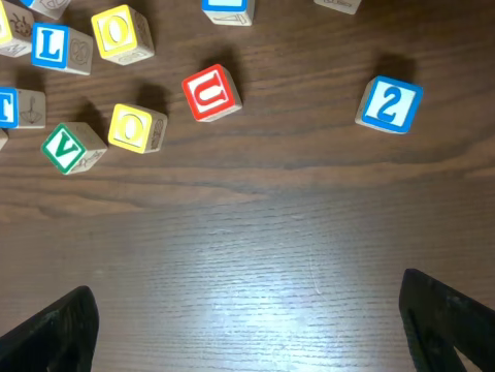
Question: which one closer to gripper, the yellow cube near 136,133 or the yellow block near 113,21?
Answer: yellow cube

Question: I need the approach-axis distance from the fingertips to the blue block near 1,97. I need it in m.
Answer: 0.189

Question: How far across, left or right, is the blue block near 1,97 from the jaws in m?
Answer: 0.185 left

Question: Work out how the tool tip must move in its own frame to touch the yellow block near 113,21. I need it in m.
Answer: 0.087 left / 0.078 up / 0.184 forward

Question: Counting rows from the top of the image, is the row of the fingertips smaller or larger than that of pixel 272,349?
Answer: smaller

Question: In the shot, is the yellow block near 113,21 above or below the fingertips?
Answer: above

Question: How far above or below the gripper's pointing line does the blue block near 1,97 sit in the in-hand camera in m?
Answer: 0.025 up

